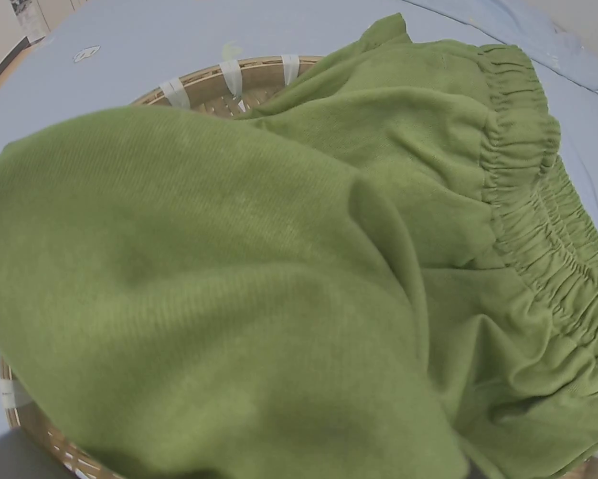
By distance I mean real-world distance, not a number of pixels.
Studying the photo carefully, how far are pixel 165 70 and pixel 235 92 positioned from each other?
176 mm

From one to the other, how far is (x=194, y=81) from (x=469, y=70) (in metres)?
0.12

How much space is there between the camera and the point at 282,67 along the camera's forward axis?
0.361 feet

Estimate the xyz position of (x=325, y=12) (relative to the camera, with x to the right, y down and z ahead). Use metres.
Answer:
(0.018, -0.311, 0.266)

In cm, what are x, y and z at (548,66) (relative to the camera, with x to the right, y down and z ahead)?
(53.4, -40.6, 29.6)

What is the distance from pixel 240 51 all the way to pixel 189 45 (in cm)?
6.6

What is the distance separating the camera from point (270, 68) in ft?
0.36

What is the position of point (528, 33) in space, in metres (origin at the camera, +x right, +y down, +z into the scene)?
(0.484, -0.482, 0.291)

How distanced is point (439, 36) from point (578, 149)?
0.923ft

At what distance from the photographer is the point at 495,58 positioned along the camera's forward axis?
72 mm

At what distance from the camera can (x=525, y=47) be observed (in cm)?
29.8

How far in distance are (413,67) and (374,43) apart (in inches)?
1.12

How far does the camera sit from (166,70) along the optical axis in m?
0.21

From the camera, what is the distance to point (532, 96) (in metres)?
0.07

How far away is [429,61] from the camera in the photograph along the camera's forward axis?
3.13 inches

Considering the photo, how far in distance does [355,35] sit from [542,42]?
0.52 m

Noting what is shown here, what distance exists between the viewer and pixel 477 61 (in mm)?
75

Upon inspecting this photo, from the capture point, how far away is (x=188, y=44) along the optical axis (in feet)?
0.76
